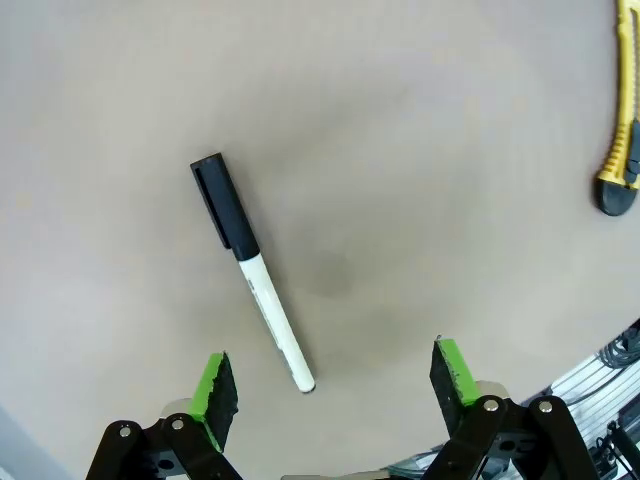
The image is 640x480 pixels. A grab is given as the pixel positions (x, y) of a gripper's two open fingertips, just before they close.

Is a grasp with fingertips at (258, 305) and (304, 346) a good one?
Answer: No

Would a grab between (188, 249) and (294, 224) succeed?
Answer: Yes

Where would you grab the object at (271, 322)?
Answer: [[235, 295], [295, 277]]

